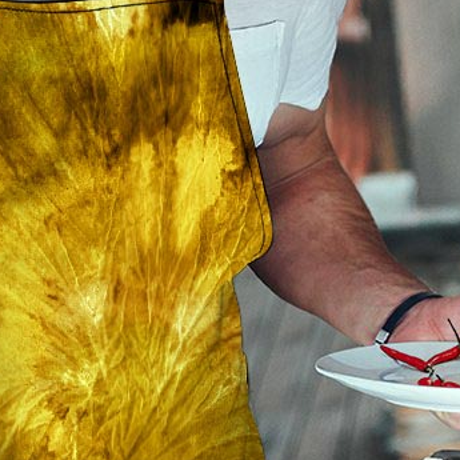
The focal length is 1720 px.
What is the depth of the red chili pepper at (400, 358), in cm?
186.6
